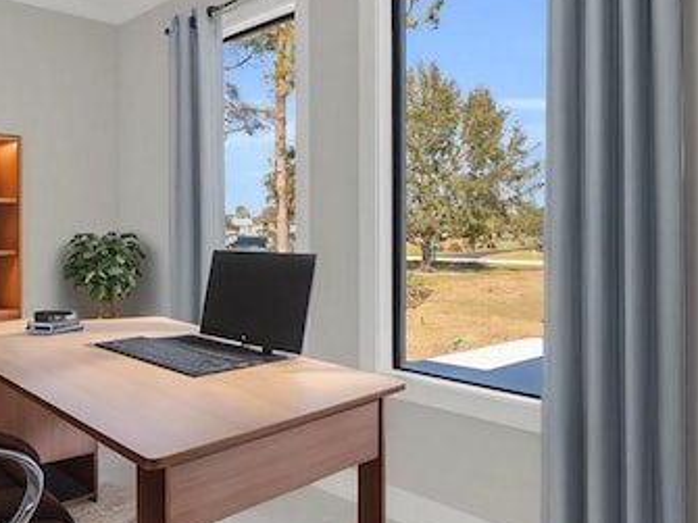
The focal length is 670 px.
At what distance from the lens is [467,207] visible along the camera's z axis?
9.45 feet

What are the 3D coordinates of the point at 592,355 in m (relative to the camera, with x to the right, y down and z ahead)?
(0.71, 0.28, 2.20)

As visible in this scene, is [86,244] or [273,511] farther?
[86,244]

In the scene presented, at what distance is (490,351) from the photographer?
284 cm

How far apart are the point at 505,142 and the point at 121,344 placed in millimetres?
1669

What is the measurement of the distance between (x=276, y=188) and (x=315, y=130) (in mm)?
567

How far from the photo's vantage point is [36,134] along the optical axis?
12.7 ft

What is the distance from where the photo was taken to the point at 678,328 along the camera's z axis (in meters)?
2.07

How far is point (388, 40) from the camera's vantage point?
2940mm

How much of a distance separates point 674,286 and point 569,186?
0.42 metres

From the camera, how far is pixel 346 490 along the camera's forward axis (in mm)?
3054

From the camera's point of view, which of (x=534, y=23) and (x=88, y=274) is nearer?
(x=534, y=23)

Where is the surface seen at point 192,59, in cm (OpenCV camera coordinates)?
(-87, -113, 360)

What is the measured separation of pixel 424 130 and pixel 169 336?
141cm

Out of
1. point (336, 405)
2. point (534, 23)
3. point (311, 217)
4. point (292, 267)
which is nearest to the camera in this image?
point (336, 405)

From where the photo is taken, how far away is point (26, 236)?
12.6 ft

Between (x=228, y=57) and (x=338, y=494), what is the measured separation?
7.96 ft

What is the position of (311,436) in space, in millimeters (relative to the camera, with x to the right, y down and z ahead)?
(-98, 416, 1632)

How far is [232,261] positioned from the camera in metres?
2.25

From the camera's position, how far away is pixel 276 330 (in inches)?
80.9

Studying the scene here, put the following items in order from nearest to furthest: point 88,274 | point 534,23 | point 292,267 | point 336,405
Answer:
1. point 336,405
2. point 292,267
3. point 534,23
4. point 88,274

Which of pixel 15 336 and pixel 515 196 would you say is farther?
pixel 515 196

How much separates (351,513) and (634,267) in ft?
5.08
